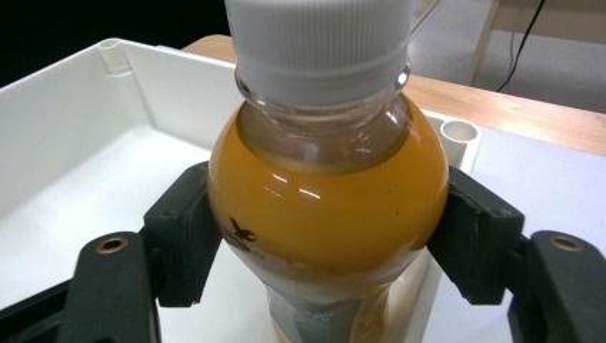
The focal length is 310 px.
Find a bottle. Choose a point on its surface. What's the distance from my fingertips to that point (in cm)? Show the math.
Where the fingertips would meet: pixel (326, 189), depth ≈ 11.2 cm
Bottle: pixel (329, 169), depth ≈ 6.4 cm
Forward = object depth - fingertip depth = 6.4 - 11.2 = -4.8 cm
Right of the fingertips ≈ -0.3 cm
Down from the fingertips ≈ -0.7 cm
Distance = sqrt(forward^2 + right^2 + down^2) = sqrt((-4.8)^2 + (-0.3)^2 + (-0.7)^2) = 4.9 cm
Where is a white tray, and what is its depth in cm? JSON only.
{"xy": [112, 117], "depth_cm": 28.0}
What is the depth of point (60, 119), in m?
0.24
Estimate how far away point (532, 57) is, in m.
1.68
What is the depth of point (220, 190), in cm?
7.3
